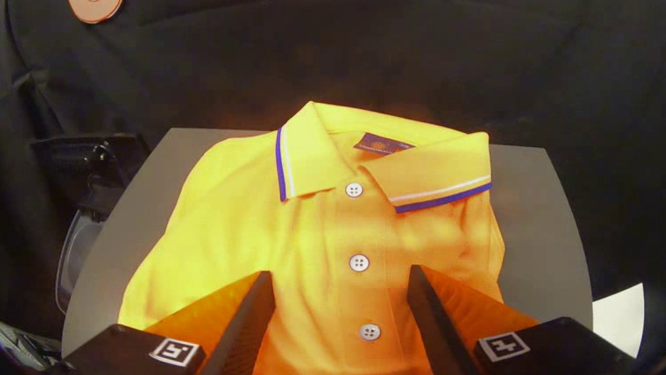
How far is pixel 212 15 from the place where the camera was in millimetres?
448

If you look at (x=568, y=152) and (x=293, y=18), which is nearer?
(x=293, y=18)

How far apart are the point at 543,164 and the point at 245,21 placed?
586 millimetres

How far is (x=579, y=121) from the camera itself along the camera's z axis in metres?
0.56

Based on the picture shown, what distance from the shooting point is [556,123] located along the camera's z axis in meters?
0.58

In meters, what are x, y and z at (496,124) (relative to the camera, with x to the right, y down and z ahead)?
(0.420, -0.175, 0.631)

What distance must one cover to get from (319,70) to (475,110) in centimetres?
38.6

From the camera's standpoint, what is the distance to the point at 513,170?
25.6cm

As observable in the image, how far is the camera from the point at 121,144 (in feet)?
2.73

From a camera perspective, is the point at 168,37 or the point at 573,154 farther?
the point at 573,154

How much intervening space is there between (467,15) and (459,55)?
4.10 inches

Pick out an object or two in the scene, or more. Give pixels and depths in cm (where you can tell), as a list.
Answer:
- collar (378, 176)
- grey bench (539, 223): 21.5 cm
- white sheet (621, 317)

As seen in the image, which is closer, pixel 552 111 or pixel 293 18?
pixel 293 18

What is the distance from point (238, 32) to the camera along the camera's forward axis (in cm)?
48.4

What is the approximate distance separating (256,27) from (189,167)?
39.6 centimetres

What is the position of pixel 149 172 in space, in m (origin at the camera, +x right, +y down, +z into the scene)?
(-0.206, -0.013, 0.272)

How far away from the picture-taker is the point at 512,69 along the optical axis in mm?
484

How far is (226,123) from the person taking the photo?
0.72m
